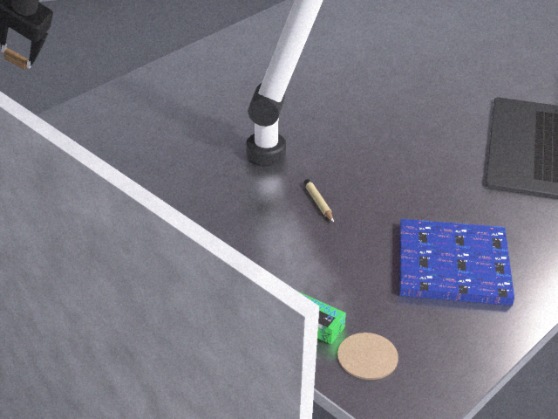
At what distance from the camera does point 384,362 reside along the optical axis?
1.517m

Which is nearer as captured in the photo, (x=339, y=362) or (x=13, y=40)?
(x=339, y=362)

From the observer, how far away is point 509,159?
1954 millimetres

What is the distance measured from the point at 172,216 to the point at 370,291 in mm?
740

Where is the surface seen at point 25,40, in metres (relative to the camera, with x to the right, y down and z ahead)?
(-1.108, -0.738, 4.030)

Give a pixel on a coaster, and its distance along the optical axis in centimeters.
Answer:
(368, 356), 152.6 centimeters

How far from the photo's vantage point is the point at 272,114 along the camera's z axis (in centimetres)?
186.2

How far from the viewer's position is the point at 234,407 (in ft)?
3.486

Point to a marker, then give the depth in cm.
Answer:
[318, 199], 183.0 cm

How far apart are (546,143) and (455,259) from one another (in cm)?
46.4

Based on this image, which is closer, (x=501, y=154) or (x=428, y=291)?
(x=428, y=291)

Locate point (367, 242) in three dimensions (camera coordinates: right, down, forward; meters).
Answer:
(0.169, 0.062, 1.756)

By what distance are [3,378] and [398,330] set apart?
714 mm

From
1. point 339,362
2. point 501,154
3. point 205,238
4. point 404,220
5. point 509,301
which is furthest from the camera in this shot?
point 501,154

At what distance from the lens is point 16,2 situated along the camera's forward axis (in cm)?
174.5

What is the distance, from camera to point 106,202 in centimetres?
105.4

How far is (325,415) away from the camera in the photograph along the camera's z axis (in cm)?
247.8

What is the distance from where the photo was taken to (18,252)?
52.16 inches

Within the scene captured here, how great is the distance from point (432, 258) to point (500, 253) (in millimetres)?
131
